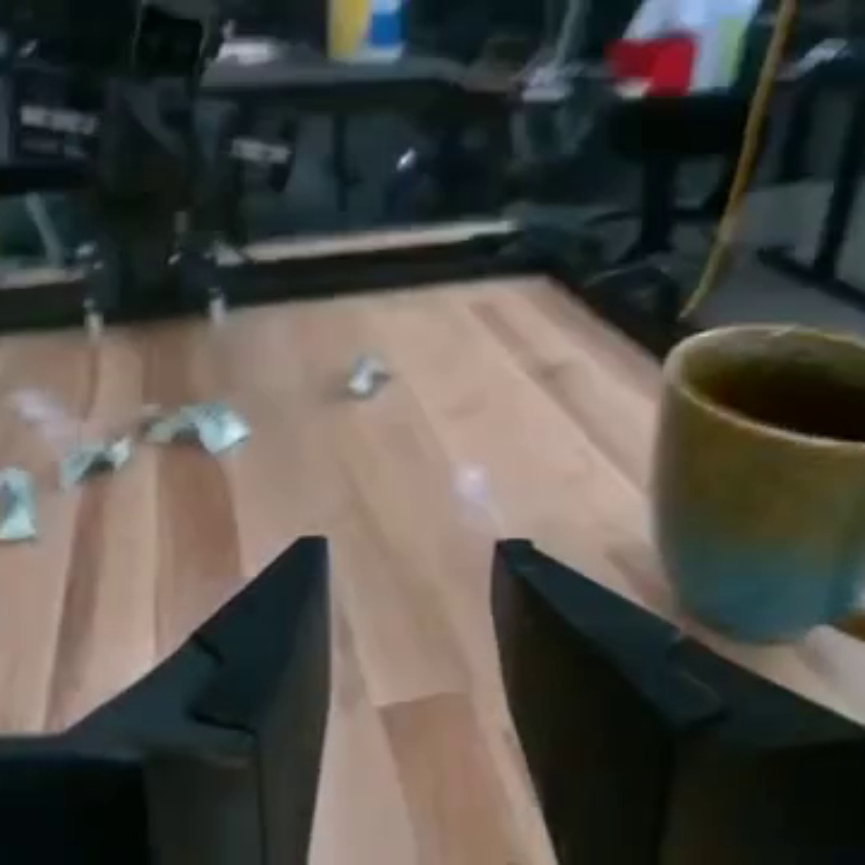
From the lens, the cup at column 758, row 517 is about 28.4 cm away.
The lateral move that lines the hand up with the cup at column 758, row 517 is 14.0 cm right.
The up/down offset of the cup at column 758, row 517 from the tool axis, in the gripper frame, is 7.2 cm down.
